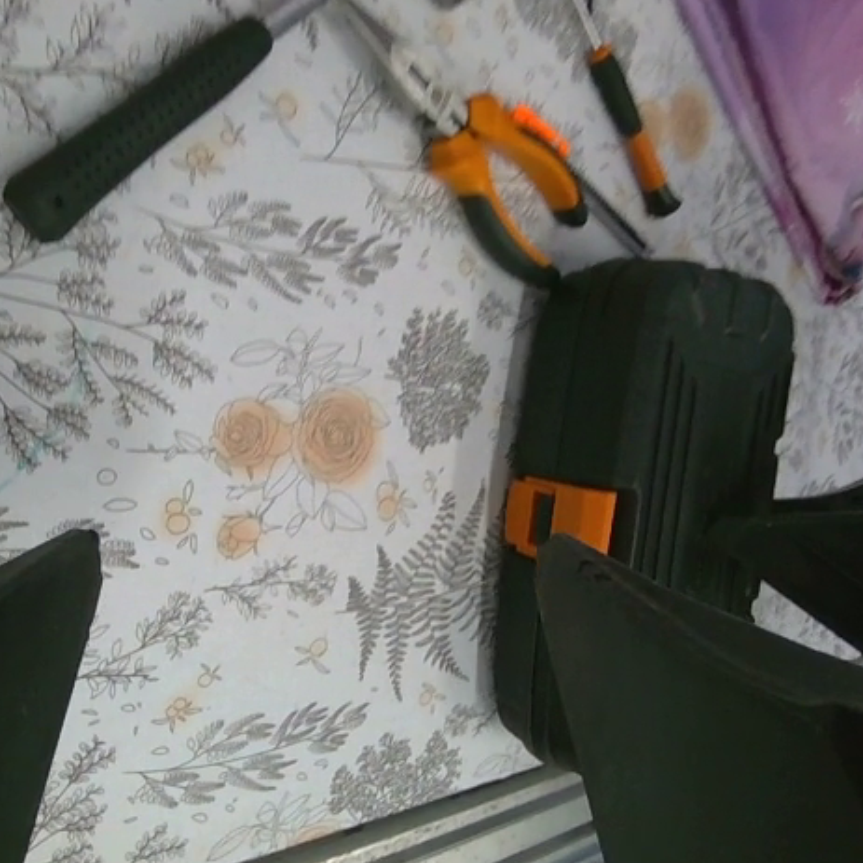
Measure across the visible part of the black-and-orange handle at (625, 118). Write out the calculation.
Physical span ≈ 9.3 cm
Opposite edges: (595, 49), (667, 214)
Span in pixels = sqrt((667 - 595)^2 + (214 - 49)^2) = 180 px
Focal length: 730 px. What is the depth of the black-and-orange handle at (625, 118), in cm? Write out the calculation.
Distance = focal length * physical span / span in pixels = 730 * 9.3 / 180 = 37.7 cm
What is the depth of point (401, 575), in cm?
32.9
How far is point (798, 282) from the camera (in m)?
0.50
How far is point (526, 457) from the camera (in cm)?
34.5
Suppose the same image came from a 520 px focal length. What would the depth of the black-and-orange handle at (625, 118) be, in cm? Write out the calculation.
Distance = focal length * physical span / span in pixels = 520 * 9.3 / 180 = 26.9 cm
